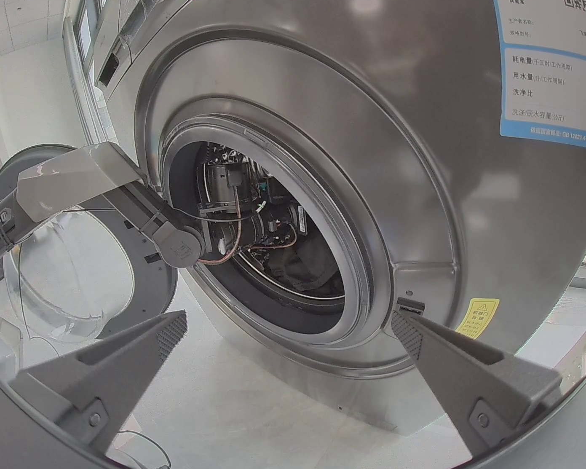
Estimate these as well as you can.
<question>Determine whether pixel (228, 374) or pixel (333, 218) is closer to the camera.</question>
<answer>pixel (333, 218)</answer>
<question>Tell me the distance from the camera to pixel (118, 166).</question>
<answer>0.203 m</answer>
<question>Could you work out the distance between pixel (118, 166) and pixel (287, 165)?</question>
<answer>0.211 m</answer>
